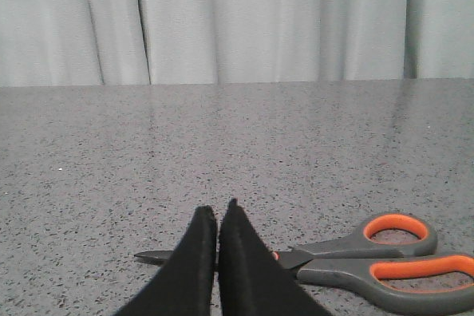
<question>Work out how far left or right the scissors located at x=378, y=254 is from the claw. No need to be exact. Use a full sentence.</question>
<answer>The off-center distance of the scissors located at x=378, y=254 from the gripper centerline is 10 cm right.</answer>
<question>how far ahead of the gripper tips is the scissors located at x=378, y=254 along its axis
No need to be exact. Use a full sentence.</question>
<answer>The forward distance from the fingertips along the approach axis to the scissors located at x=378, y=254 is 9 cm.</answer>
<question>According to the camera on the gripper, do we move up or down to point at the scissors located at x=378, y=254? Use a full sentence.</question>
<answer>Pointing the TCP at the scissors located at x=378, y=254 means moving it in the image down.</answer>
